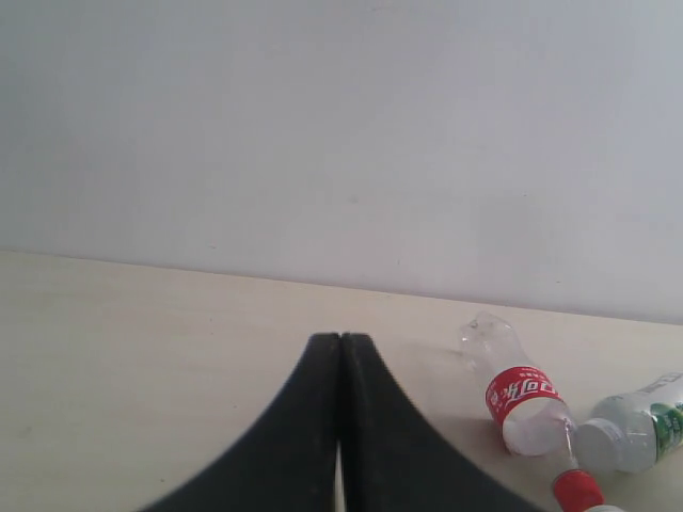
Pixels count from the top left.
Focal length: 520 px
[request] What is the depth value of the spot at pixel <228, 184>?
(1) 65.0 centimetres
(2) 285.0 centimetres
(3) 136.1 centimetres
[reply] 1
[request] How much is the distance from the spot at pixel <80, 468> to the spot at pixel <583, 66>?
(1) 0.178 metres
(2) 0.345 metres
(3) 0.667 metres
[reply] 3
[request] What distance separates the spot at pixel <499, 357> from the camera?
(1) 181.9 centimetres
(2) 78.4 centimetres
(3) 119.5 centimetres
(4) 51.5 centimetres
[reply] 4
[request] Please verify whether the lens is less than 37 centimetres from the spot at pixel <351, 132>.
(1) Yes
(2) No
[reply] 2
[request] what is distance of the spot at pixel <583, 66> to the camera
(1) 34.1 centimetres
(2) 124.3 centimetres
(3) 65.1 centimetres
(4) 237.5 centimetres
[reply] 3
